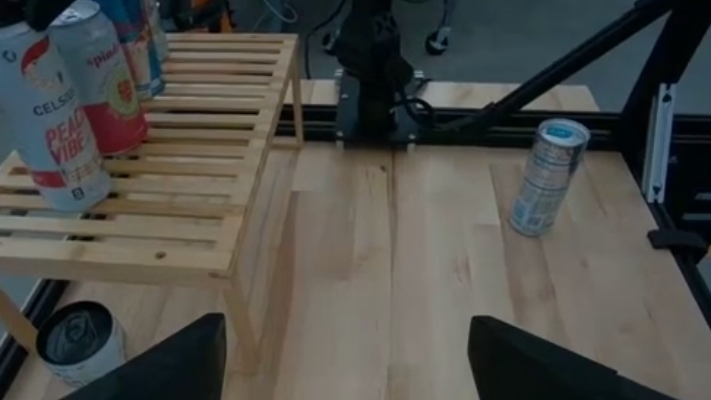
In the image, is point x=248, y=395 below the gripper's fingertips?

Yes.

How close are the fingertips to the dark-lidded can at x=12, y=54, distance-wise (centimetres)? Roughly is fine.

The separation between the fingertips and the dark-lidded can at x=12, y=54 measures 32 centimetres.

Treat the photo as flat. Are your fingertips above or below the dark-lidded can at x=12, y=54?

The fingertips appear below the dark-lidded can at x=12, y=54 in the photo.

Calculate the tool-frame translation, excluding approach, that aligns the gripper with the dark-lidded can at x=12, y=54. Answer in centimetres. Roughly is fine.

Aligning the claw with the dark-lidded can at x=12, y=54 in the gripper frame takes 21 centimetres left and 8 centimetres up.

